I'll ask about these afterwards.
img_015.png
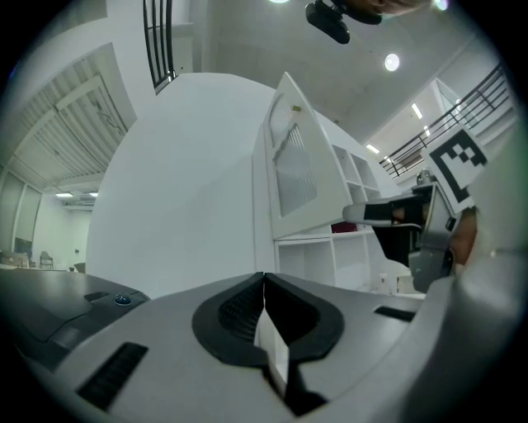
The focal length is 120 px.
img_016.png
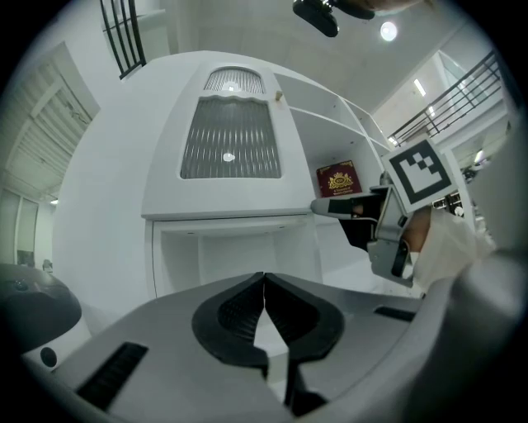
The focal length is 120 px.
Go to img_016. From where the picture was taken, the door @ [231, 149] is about 8.6 in away.
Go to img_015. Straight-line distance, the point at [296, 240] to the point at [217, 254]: 15.7 in.
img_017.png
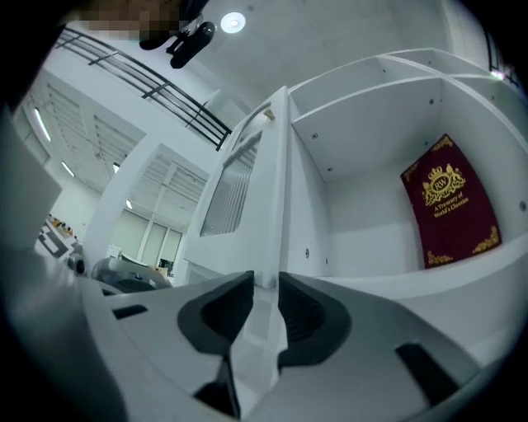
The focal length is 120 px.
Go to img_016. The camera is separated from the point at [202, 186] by 7.1 in.
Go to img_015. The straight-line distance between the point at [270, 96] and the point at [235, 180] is 56.4 in.
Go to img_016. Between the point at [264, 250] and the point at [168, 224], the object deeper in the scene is the point at [264, 250].
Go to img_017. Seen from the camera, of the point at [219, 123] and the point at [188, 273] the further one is the point at [219, 123].
